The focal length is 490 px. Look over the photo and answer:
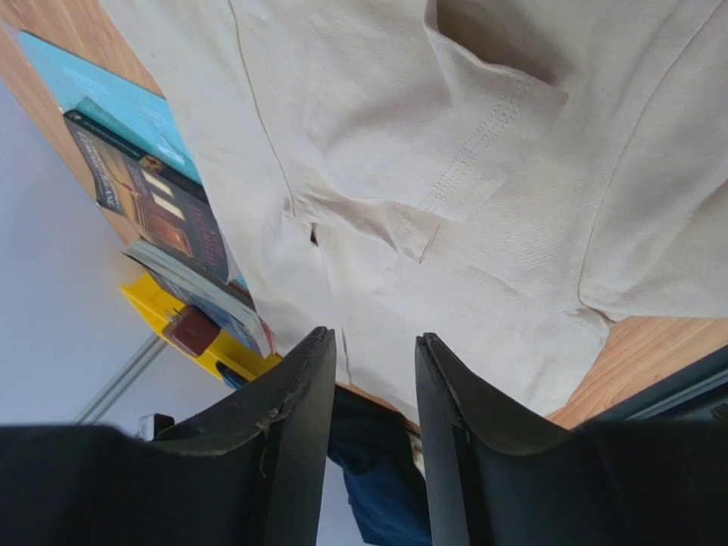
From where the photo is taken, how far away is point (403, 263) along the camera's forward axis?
352 millimetres

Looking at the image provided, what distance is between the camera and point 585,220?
0.733ft

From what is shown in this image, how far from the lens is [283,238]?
436 mm

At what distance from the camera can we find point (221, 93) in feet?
1.02

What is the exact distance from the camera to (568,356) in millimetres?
313

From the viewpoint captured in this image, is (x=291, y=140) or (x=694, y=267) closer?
(x=694, y=267)

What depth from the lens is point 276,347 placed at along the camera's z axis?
28.22 inches

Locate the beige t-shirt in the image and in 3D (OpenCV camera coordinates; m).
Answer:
[488, 171], at (0.051, -0.042, 0.199)

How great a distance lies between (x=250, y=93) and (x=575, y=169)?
0.19 metres

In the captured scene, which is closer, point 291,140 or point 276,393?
point 276,393

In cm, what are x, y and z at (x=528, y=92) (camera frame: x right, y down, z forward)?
(5.8, -6.3, 17.0)

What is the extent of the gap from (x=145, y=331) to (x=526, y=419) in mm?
1113

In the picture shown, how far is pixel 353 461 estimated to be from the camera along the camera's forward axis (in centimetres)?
70.2

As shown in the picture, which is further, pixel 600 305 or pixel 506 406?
pixel 600 305

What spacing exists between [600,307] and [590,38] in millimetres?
139

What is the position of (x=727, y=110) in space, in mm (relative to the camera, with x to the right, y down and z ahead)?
(119, -53, 156)

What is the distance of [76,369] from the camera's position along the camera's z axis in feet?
3.06

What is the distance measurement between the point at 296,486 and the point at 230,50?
0.844 ft
